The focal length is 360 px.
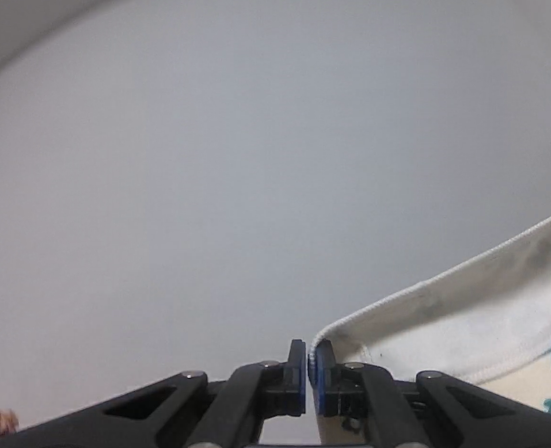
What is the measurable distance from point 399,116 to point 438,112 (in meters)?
0.103

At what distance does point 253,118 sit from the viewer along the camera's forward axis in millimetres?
768

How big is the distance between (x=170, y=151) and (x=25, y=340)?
0.637 m

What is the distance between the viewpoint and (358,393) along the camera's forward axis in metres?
0.090

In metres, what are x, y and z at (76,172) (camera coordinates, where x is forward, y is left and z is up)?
(0.786, 0.499, 0.138)

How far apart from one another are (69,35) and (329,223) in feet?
3.250

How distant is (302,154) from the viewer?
74.9 cm

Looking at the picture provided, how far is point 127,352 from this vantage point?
2.353 ft

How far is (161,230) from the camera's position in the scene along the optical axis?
747 millimetres

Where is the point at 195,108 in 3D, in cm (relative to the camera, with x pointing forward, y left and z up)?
(78.0, 18.8, 26.7)

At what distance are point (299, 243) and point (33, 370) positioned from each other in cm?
78.8

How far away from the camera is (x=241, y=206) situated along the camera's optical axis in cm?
73.9

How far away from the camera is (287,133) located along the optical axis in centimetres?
75.8

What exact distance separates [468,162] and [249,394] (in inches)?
31.61

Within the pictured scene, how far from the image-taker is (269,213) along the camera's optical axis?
734mm

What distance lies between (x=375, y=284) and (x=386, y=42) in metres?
0.601

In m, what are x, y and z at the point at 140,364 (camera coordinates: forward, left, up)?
(0.710, 0.309, -0.304)

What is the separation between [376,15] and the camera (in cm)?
80.5
